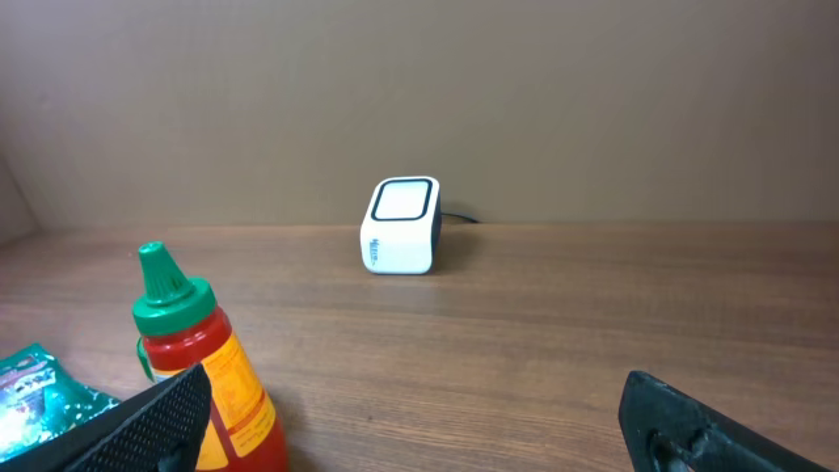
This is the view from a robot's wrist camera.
If the white cube scanner were shoved straight toward the bottle seen at <188, 336>, which way would it slide in the camera's view, right or left? left
If this image were split down the middle into two tiles, which tile would hold the bottle seen at <188, 336>, right or left? left
If you moved straight from the lens to each object at the same pace, which trip, to the bottle seen at <188, 336> or the white cube scanner, would be quicker? the bottle
If someone viewed this photo upside down, would the bottle seen at <188, 336> look higher than the white cube scanner to them? yes
Of the statements the bottle seen at <188, 336> is nearer or the white cube scanner is nearer, regarding closeness to the lens, which one is an error? the white cube scanner is nearer
